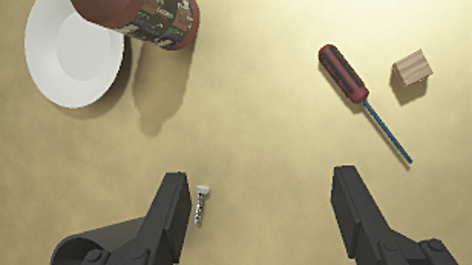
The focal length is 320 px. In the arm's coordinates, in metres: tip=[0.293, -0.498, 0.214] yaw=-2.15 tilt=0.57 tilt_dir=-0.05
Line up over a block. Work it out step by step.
Block: at (411, 69)
Spot straight below the gripper: (309, 154)
Offset right in the picture ≈ 0.088 m
Offset up in the picture ≈ 0.070 m
Picture right, in the arm's axes = (cos(yaw), sin(yaw)) = (cos(-2.15), sin(-2.15)) = (-0.547, -0.837)
Picture up, in the arm's axes = (-sin(yaw), cos(yaw)) = (0.837, -0.547)
Move = offset right × picture right + offset up × picture up = 0.088 × (-0.547, -0.837) + 0.070 × (0.837, -0.547) = (0.010, -0.112) m
Target = tip + move = (0.293, -0.498) + (0.010, -0.112) = (0.303, -0.610) m
Length of the move = √(0.010² + (-0.112)²) = 0.112 m
Lined up before moving (within 0.02 m)? 0.112 ≥ 0.02, so no
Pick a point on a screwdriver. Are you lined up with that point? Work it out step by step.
Screwdriver: at (353, 86)
Spot straight below the gripper: (309, 154)
Offset right in the picture ≈ 0.043 m
Offset up in the picture ≈ 0.060 m
Picture right, in the arm's axes = (cos(yaw), sin(yaw)) = (cos(-2.15), sin(-2.15)) = (-0.547, -0.837)
Picture up, in the arm's axes = (-sin(yaw), cos(yaw)) = (0.837, -0.547)
Move = offset right × picture right + offset up × picture up = 0.043 × (-0.547, -0.837) + 0.060 × (0.837, -0.547) = (0.027, -0.069) m
Target = tip + move = (0.293, -0.498) + (0.027, -0.069) = (0.320, -0.567) m
Length of the move = √(0.027² + (-0.069)²) = 0.074 m
Lined up (within 0.02 m)? 0.074 ≥ 0.02, so no
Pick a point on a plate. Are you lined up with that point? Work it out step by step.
Plate: at (69, 51)
Spot straight below the gripper: (309, 154)
Offset right in the picture ≈ -0.291 m
Offset up in the picture ≈ 0.131 m
Picture right, in the arm's axes = (cos(yaw), sin(yaw)) = (cos(-2.15), sin(-2.15)) = (-0.547, -0.837)
Picture up, in the arm's axes = (-sin(yaw), cos(yaw)) = (0.837, -0.547)
Move = offset right × picture right + offset up × picture up = -0.291 × (-0.547, -0.837) + 0.131 × (0.837, -0.547) = (0.269, 0.172) m
Target = tip + move = (0.293, -0.498) + (0.269, 0.172) = (0.562, -0.326) m
Length of the move = √(0.269² + 0.172²) = 0.319 m
Lined up (within 0.02 m)? 0.319 ≥ 0.02, so no
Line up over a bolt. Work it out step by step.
Bolt: at (199, 201)
Spot straight below the gripper: (309, 154)
Offset right in the picture ≈ -0.117 m
Offset up in the picture ≈ -0.049 m
Picture right, in the arm's axes = (cos(yaw), sin(yaw)) = (cos(-2.15), sin(-2.15)) = (-0.547, -0.837)
Picture up, in the arm's axes = (-sin(yaw), cos(yaw)) = (0.837, -0.547)
Move = offset right × picture right + offset up × picture up = -0.117 × (-0.547, -0.837) + (-0.049) × (0.837, -0.547) = (0.023, 0.125) m
Target = tip + move = (0.293, -0.498) + (0.023, 0.125) = (0.316, -0.373) m
Length of the move = √(0.023² + 0.125²) = 0.127 m
Lined up before moving (within 0.02 m)? 0.127 ≥ 0.02, so no
